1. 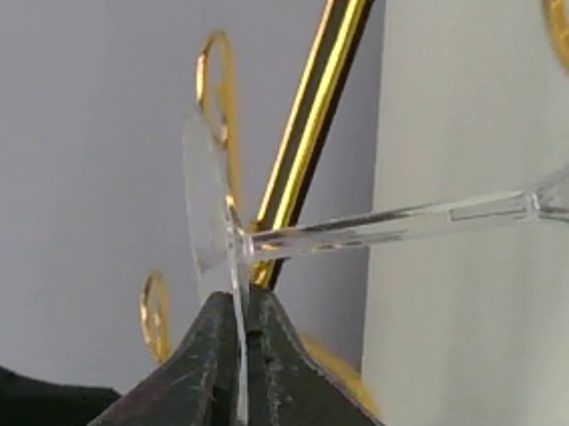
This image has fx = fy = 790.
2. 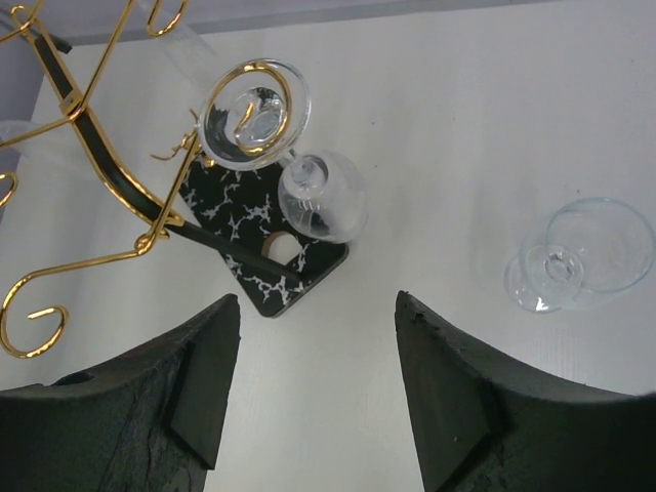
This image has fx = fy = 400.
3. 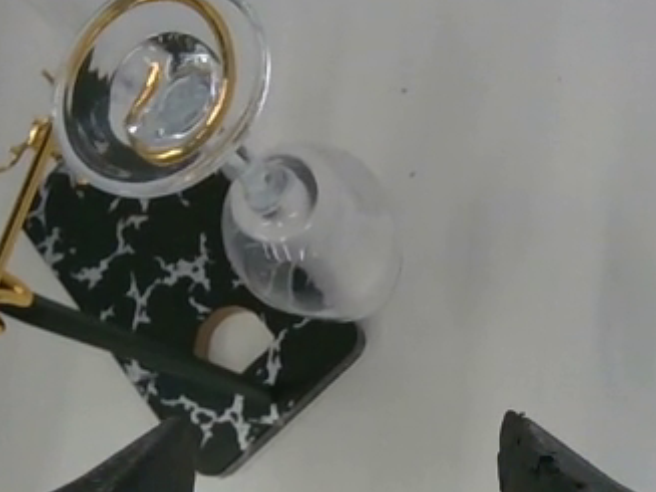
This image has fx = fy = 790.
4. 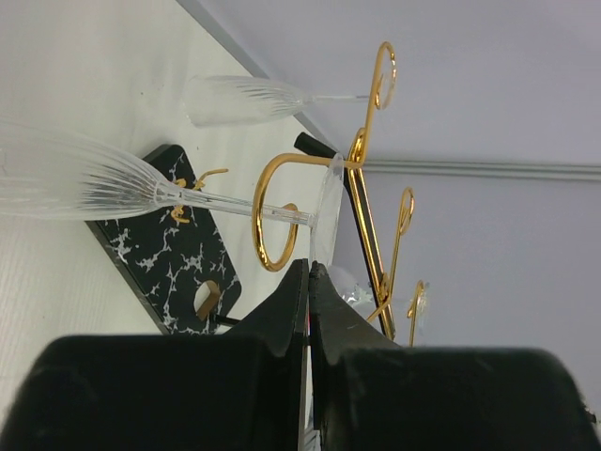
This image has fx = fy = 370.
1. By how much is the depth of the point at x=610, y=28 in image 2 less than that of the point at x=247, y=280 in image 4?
16.4 cm
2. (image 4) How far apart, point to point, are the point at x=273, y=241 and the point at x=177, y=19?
approx. 39.1 cm
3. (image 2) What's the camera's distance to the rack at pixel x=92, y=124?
approx. 29.6 cm
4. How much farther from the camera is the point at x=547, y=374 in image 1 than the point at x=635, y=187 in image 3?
8.2 cm
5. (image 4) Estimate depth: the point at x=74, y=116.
approx. 33.5 cm
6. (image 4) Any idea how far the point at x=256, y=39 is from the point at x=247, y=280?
approx. 38.0 cm
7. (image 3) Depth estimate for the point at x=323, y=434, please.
approx. 49.1 cm
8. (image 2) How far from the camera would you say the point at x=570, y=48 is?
approx. 47.4 cm
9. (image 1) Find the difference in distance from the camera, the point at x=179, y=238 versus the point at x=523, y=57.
approx. 25.6 cm
